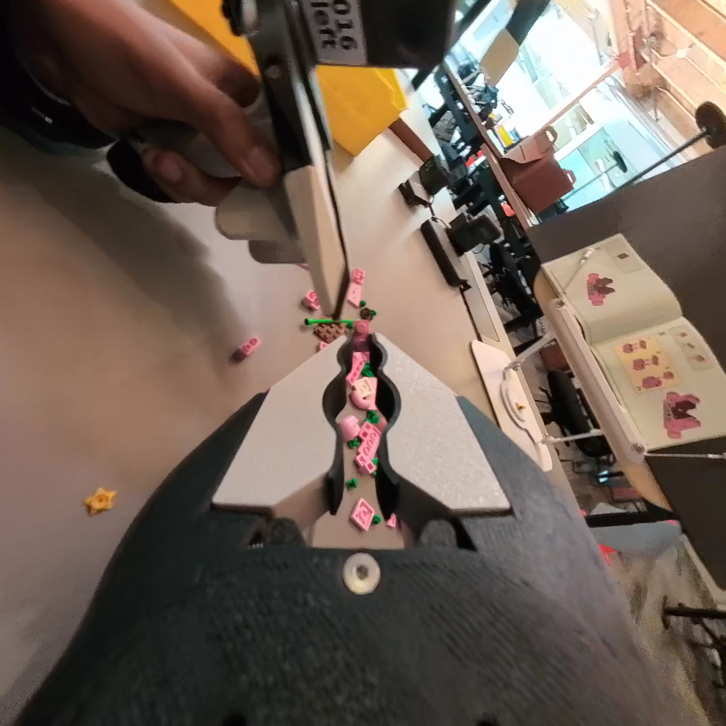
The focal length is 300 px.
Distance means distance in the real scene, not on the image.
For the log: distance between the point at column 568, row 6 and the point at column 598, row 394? Roughly 769.0 cm.
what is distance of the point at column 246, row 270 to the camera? Roughly 24.5 cm.
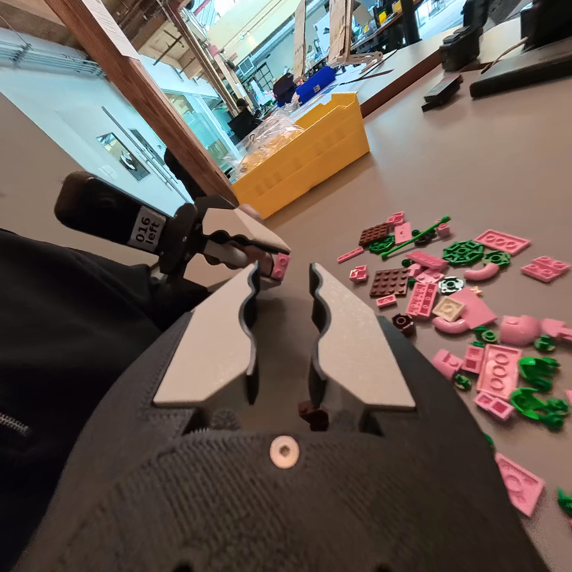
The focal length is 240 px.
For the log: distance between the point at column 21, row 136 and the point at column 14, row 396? Roughly 419.9 cm.
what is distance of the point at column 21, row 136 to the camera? Roughly 274.3 cm.
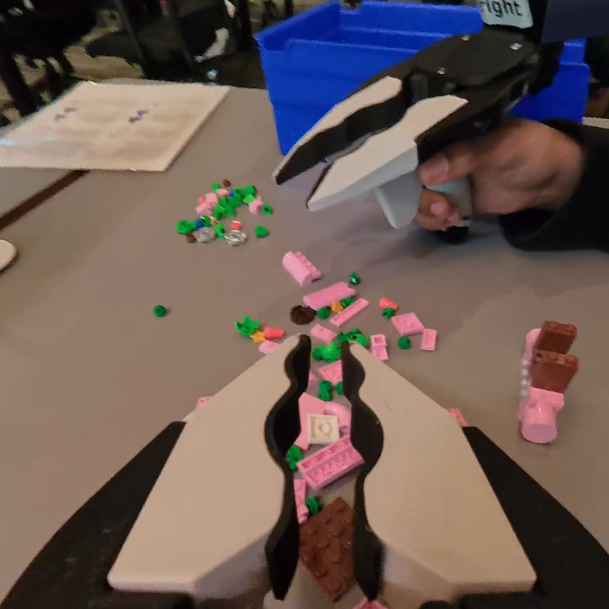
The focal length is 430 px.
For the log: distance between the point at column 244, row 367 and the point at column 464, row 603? Roughly 21.3 cm.
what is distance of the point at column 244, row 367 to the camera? Roughly 25.9 cm.
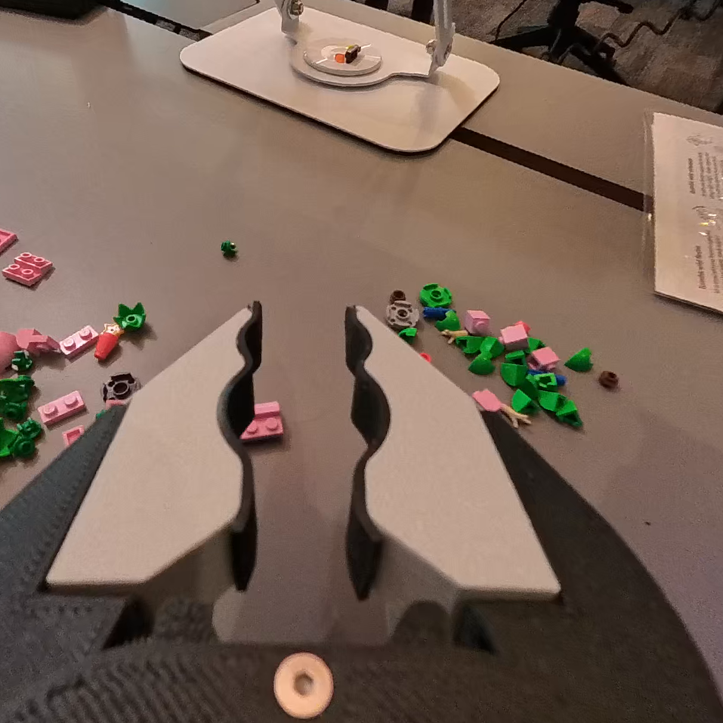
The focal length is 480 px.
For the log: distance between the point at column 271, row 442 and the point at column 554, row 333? Roughly 14.9 cm.
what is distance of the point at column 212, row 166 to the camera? Roughly 29.1 cm.
